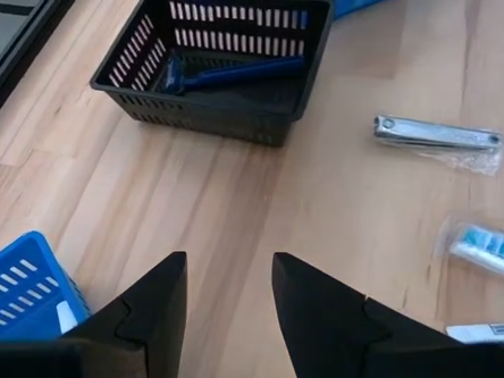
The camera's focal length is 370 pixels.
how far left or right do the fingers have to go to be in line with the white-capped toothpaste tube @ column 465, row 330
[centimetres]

13.4 right

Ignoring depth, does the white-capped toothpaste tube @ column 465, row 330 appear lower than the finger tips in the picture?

yes

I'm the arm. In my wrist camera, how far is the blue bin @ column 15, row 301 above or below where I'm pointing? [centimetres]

8.2 down

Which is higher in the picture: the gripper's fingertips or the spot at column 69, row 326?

the gripper's fingertips

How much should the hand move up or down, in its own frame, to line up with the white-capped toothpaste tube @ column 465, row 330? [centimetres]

7.4 down

